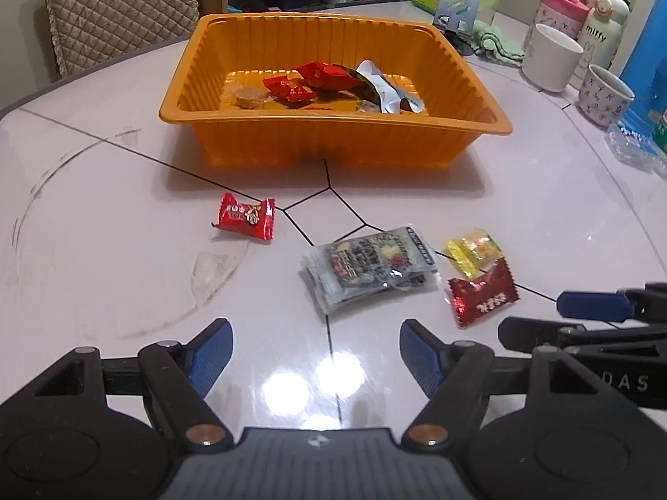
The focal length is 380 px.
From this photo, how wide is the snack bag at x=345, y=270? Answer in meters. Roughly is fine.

0.04

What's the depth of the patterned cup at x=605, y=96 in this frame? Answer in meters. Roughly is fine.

0.40

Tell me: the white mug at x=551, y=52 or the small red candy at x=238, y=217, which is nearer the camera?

small red candy

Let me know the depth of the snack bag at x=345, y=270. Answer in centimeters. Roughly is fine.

23

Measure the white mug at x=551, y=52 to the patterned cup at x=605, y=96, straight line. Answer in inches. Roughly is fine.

4

